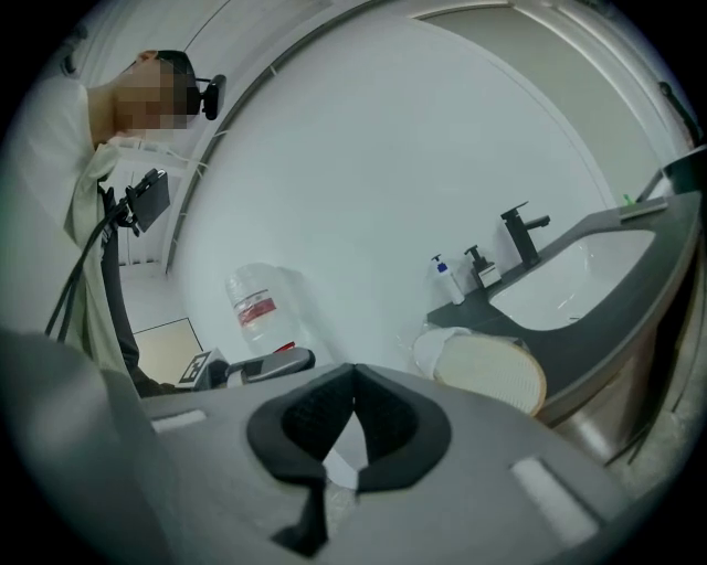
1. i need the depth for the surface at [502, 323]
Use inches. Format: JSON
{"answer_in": 10.2}
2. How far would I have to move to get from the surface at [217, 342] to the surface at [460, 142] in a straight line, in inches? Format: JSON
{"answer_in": 89.0}
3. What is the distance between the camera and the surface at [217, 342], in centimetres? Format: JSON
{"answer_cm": 132.4}
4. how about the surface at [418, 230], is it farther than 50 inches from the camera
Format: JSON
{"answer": false}
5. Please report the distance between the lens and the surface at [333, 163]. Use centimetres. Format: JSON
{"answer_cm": 63.2}
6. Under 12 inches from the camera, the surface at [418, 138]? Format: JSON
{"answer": false}
